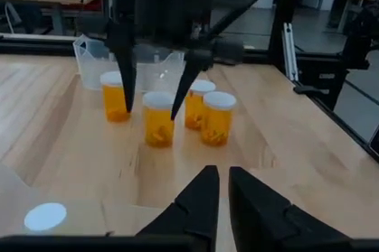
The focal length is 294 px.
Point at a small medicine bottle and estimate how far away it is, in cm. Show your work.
Position in the image: (158, 118)
Edge pixels: (157, 91), (159, 146)
Size in pixels = √((159 - 157)² + (146 - 91)²) = 55 px
Actual size ≈ 7.5 cm
Distance from the camera = focal length · actual size / size in pixels = 294 · 7.5 / 55 = 40.1 cm
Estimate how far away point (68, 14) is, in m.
2.192
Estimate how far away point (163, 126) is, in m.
0.390
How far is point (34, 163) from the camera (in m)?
0.355
